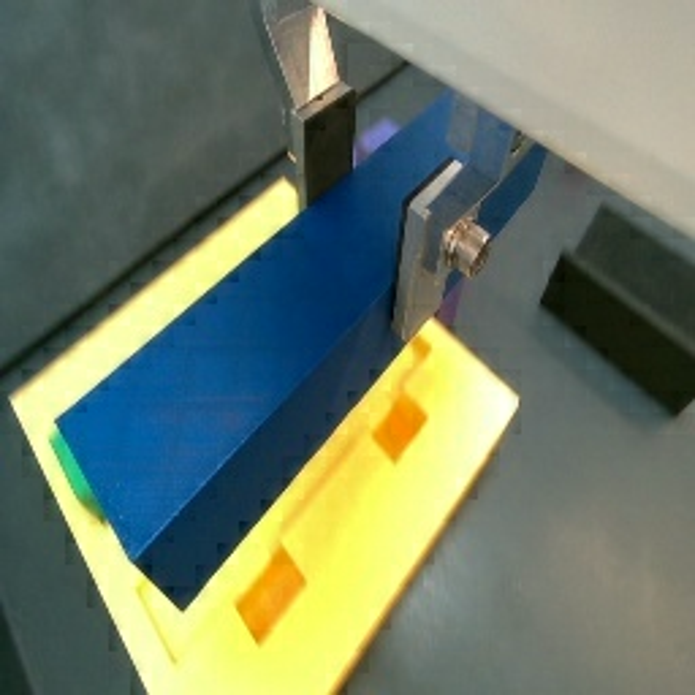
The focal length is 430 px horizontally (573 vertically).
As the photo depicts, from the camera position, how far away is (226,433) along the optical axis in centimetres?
11.2

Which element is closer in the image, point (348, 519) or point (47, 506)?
point (348, 519)

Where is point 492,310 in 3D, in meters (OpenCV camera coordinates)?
(0.132, -0.026, 0.365)

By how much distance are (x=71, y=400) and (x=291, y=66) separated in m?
0.224

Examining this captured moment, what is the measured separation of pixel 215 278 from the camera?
1.020 ft

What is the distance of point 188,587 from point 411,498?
0.484 feet

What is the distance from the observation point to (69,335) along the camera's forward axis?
358mm

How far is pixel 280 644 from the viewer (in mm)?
208

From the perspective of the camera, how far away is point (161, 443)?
0.358ft

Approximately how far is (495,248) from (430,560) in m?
0.229

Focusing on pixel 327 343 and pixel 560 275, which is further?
pixel 560 275

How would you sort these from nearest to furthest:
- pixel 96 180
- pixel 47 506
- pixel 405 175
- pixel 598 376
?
pixel 405 175, pixel 47 506, pixel 598 376, pixel 96 180

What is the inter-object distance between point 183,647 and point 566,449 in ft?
0.884

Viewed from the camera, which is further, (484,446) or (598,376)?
(598,376)

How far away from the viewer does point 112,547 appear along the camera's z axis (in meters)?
0.229

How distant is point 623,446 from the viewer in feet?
1.018

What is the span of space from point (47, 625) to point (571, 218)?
491mm

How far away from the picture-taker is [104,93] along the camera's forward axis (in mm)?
362

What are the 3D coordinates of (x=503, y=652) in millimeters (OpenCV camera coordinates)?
(99, 136, 253)

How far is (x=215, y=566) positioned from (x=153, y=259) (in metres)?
0.321

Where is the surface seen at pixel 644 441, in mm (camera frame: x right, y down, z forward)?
(226, 50, 312)

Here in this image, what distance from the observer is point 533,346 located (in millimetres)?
349

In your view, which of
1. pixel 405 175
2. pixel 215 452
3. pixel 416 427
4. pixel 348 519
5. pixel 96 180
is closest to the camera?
pixel 215 452
